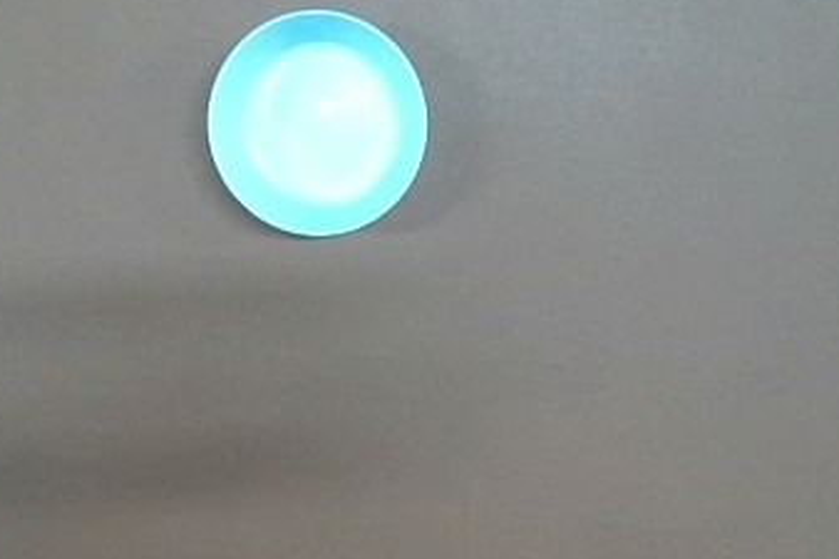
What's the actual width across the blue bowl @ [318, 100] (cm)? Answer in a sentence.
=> Width-wise, the blue bowl @ [318, 100] comes in at 12.4 centimeters.
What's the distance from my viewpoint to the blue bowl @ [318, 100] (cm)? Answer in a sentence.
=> Measured from the camera, the blue bowl @ [318, 100] is 56.3 centimeters away.
